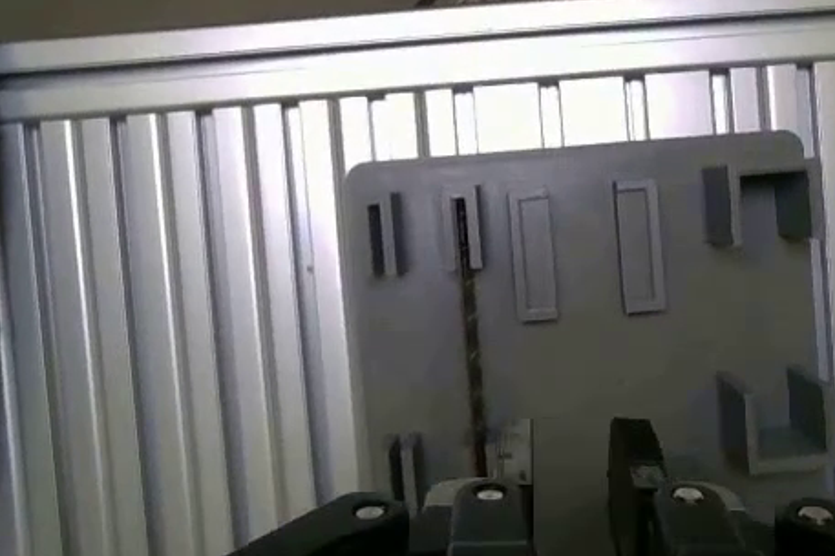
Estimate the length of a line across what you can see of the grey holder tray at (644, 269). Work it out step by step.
Real size: about 20.5 cm
Edges: (363, 399), (815, 363)
Apparent size = sqrt((815 - 363)^2 + (399 - 363)^2) = 453 px
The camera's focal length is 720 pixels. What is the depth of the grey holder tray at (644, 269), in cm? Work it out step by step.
Distance from the camera = focal length * real size / apparent size = 720 * 20.5 / 453 = 32.6 cm
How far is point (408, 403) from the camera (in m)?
0.33
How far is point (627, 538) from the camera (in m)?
0.13
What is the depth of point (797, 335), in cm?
32.7
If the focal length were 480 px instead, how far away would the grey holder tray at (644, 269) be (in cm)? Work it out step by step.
Distance from the camera = focal length * real size / apparent size = 480 * 20.5 / 453 = 21.7 cm
